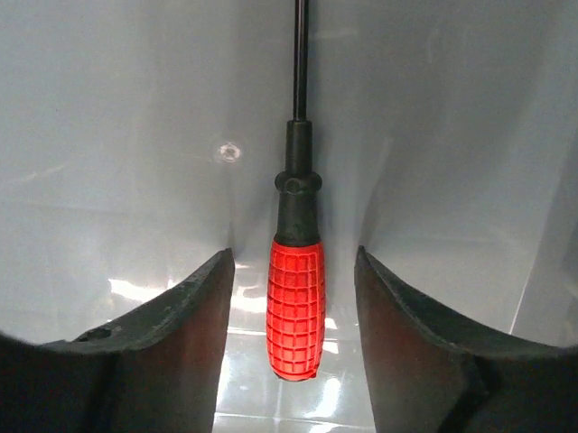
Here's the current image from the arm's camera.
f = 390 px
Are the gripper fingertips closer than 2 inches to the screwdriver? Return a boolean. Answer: True
